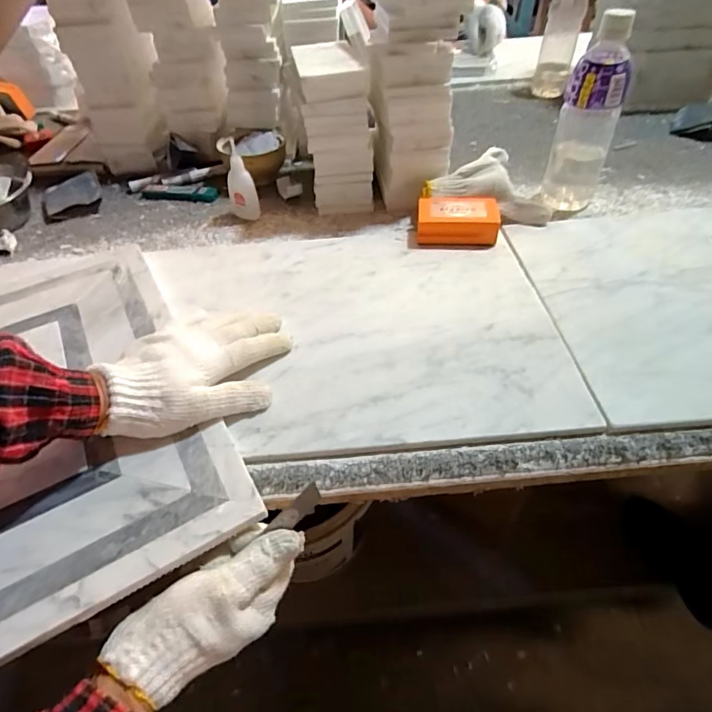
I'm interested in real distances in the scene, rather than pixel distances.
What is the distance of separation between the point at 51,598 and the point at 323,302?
1.050ft

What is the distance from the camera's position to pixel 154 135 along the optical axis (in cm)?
69.4

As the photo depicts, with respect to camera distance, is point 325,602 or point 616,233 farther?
point 325,602

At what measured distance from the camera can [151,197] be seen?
66.8 centimetres

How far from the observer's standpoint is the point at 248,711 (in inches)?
34.13

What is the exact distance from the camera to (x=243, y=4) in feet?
1.88

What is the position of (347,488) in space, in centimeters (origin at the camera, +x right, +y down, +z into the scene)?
(-0.6, 10.2, 35.2)

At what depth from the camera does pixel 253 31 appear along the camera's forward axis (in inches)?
23.56

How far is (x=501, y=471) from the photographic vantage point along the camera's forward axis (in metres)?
0.35

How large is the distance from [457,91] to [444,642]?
3.690 ft

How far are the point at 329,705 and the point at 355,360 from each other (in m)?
0.81

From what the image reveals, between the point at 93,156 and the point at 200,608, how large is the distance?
2.332 ft

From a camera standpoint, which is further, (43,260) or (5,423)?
(43,260)

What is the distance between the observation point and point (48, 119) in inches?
37.05

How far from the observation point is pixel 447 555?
34.99 inches

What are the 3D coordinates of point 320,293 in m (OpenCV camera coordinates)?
(-0.038, -0.066, 0.484)

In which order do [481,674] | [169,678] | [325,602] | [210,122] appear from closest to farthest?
[169,678] < [210,122] < [325,602] < [481,674]

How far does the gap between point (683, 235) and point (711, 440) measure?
28.8 centimetres

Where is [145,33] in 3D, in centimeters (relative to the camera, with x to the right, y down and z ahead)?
(-27.6, -42.2, 59.9)

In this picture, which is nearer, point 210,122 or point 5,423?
point 5,423

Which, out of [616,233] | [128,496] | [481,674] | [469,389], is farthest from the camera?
[481,674]

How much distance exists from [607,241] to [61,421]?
56.3cm

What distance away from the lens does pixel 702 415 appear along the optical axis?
1.186 feet
